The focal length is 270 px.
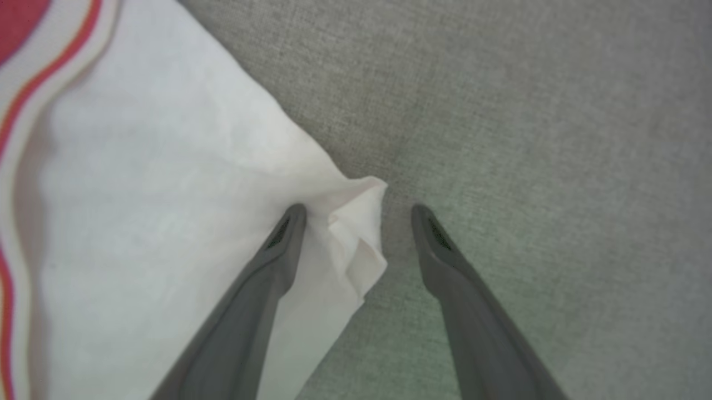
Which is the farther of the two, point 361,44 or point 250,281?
point 361,44

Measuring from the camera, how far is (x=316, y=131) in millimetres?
109

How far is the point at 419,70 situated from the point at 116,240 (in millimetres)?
143

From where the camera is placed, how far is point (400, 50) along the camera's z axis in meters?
0.10

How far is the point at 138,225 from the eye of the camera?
110 millimetres

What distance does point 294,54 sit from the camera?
104 millimetres

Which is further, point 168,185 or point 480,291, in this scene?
point 168,185

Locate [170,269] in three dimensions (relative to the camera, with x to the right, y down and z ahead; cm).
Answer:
(-7.9, 3.1, 11.2)

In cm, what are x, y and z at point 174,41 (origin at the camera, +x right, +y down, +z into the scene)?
(-7.0, -6.0, 10.2)

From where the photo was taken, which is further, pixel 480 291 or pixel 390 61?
pixel 390 61

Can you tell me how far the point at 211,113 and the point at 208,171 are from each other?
2.3cm

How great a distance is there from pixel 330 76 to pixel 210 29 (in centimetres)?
4.9

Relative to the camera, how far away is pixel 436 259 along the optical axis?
0.262 ft

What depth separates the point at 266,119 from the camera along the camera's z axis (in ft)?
0.35

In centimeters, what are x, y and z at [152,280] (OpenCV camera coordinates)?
(-8.7, 3.6, 11.3)

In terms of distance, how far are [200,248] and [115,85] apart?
2.85 inches

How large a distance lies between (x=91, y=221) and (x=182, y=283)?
45 millimetres

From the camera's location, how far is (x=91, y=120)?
0.10 m

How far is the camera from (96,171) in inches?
4.18

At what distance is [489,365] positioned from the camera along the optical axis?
5.5cm
